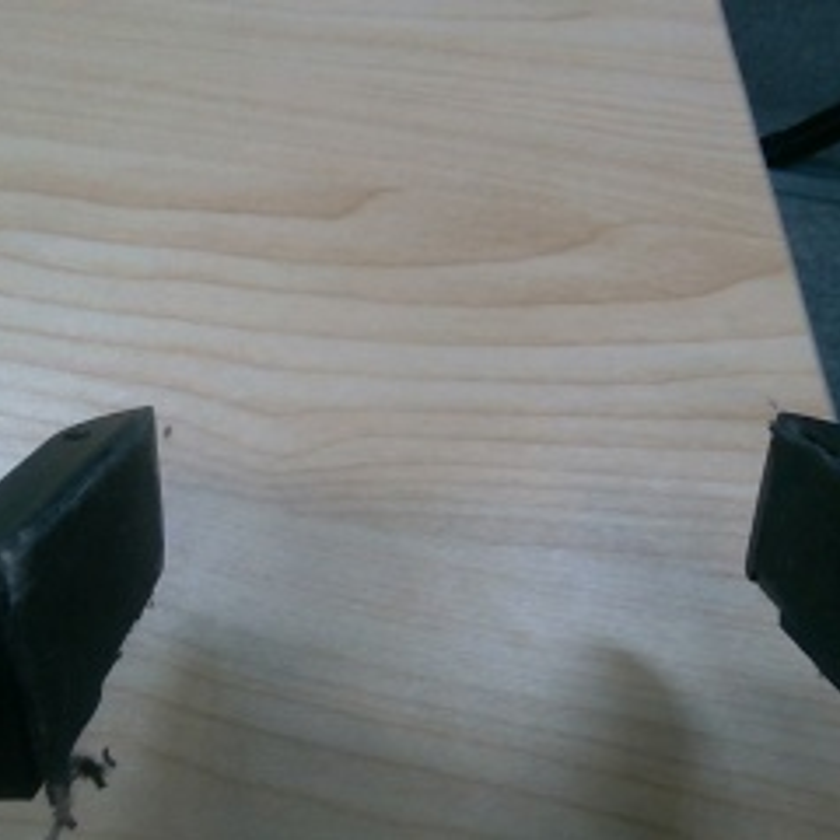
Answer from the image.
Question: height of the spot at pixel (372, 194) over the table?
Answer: roughly 0.000 meters

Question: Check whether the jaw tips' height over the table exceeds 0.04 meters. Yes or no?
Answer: no

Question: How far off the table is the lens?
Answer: roughly 0.112 meters

